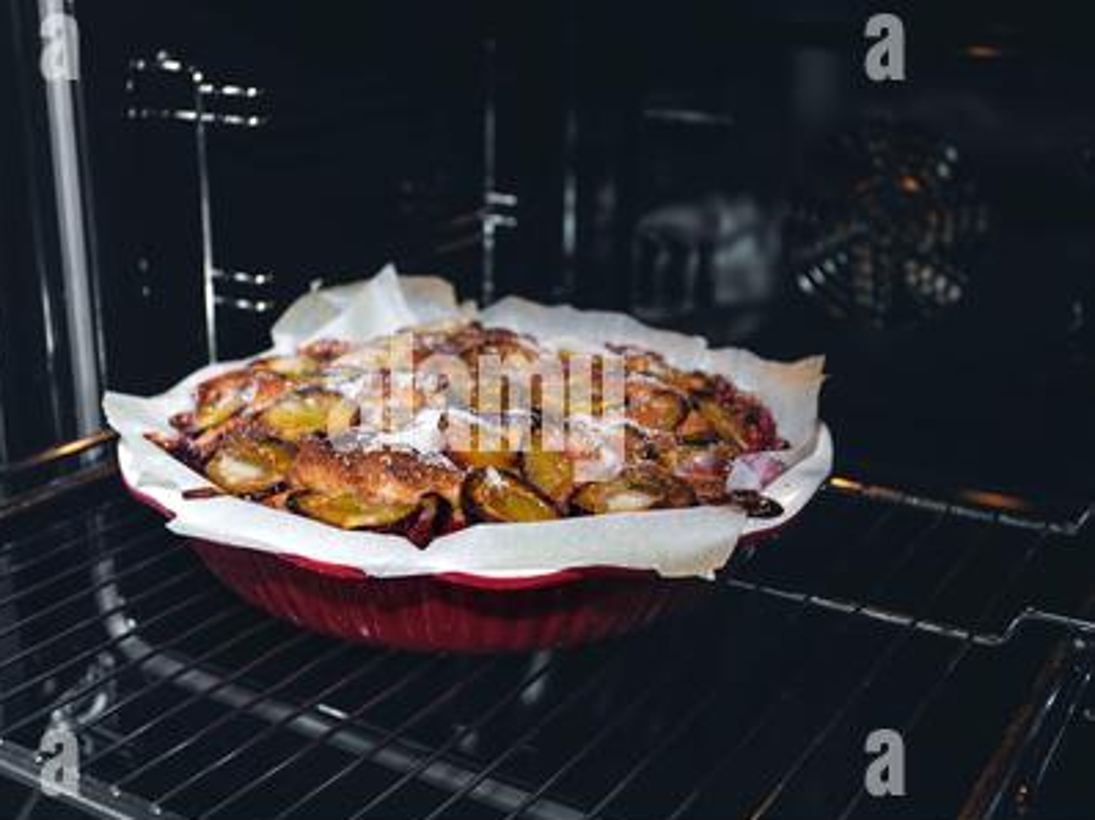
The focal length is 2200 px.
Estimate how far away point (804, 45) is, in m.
1.07
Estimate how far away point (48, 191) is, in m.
0.93
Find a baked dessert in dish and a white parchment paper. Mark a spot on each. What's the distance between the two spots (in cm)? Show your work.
Baked dessert in dish: pixel (469, 433), depth ≈ 93.5 cm
White parchment paper: pixel (488, 543), depth ≈ 85.8 cm
Offset in the image plane ≈ 4.4 cm
Depth offset = 93.5 - 85.8 = 7.7 cm
Straight-line distance = sqrt(offset in the image plane^2 + depth offset^2) = sqrt(4.4^2 + 7.7^2) = 8.9 cm
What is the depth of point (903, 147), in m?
1.06
